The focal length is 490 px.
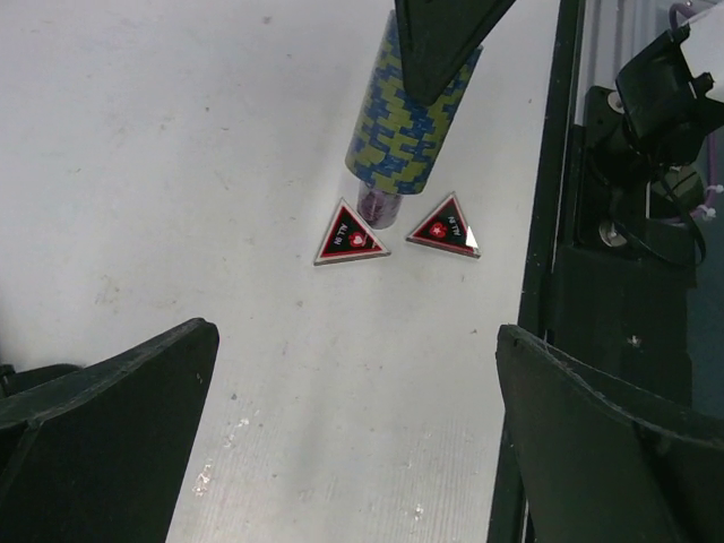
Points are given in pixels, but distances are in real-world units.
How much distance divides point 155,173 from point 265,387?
0.225m

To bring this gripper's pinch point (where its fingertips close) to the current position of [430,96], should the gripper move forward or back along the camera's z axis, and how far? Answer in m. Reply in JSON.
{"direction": "forward", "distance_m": 0.034}

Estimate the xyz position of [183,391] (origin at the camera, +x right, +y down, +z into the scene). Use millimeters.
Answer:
(-46, 31, 126)

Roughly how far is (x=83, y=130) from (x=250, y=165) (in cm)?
16.1

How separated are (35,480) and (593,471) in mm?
88

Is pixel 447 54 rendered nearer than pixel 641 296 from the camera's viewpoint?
Yes

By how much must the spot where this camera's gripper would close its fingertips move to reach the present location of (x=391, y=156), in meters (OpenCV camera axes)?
(0.015, -0.067, 0.057)

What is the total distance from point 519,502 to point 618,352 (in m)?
0.163

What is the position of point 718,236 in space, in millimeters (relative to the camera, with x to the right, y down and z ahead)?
(368, -36, 493)

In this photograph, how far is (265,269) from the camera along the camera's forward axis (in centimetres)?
43.6

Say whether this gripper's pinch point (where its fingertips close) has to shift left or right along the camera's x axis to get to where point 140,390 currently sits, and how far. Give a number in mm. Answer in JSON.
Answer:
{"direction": "left", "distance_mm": 44}

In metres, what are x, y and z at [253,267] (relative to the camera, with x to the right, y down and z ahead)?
(-0.095, -0.003, 0.436)

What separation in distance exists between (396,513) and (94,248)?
1.106ft

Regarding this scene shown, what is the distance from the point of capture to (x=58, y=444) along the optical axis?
0.251 ft

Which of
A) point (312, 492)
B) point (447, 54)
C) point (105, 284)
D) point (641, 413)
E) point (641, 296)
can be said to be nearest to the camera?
point (641, 413)

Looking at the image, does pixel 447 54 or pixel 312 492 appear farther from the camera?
pixel 312 492

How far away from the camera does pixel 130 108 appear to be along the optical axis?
0.480 m

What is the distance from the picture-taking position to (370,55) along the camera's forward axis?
53.0 centimetres

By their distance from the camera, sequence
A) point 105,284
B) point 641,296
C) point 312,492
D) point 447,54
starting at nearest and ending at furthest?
point 447,54 < point 312,492 < point 105,284 < point 641,296

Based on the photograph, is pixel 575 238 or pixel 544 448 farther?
pixel 575 238

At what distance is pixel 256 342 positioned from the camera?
41.3 centimetres

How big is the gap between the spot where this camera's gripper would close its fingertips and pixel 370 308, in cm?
28.5

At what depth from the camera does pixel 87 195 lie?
17.49 inches

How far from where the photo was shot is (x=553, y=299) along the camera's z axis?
1.500 feet

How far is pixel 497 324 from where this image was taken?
0.440 m

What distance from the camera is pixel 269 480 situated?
378 mm

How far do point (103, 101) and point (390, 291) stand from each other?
0.335 meters
